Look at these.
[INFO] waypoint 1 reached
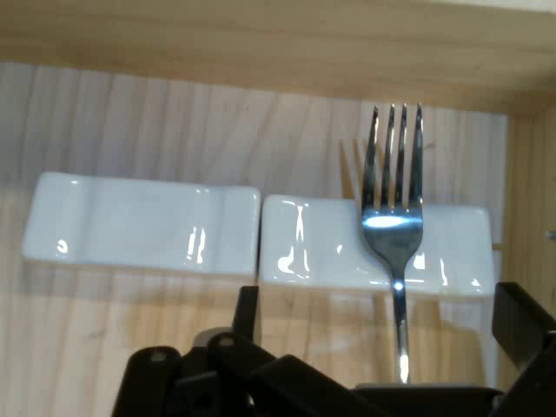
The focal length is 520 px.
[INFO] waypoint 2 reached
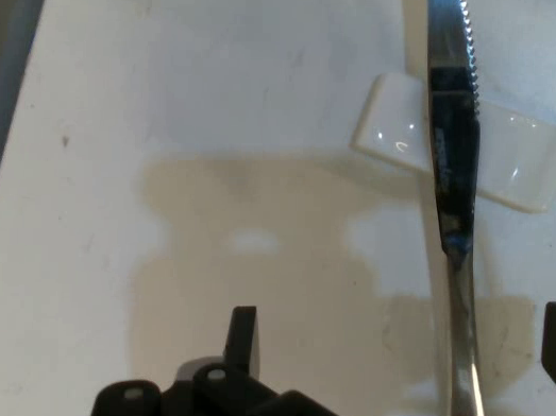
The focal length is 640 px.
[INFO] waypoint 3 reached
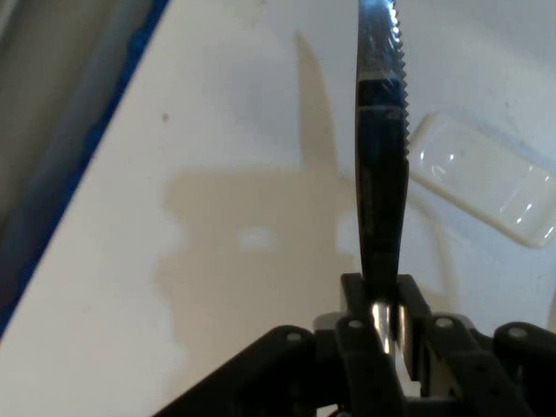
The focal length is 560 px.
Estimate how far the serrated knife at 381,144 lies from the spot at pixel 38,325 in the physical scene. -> 9.7 in
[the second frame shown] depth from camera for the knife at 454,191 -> 9.5 in
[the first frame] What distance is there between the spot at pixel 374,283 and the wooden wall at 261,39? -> 4.6 in
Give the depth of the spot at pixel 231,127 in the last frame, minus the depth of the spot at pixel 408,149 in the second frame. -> 1.9 in
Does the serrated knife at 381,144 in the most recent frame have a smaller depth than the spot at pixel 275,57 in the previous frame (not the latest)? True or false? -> True
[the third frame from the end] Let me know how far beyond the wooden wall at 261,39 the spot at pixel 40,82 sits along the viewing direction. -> 2.0 in
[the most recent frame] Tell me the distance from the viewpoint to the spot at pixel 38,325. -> 12.7 in
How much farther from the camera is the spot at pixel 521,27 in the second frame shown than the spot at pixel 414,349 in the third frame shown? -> 3.8 in
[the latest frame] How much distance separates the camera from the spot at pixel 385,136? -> 6.2 in
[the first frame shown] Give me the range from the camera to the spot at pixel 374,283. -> 9.2 in
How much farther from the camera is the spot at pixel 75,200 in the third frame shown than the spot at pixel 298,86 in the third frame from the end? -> 2.1 in
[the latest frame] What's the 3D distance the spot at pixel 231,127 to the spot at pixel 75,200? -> 3.9 in
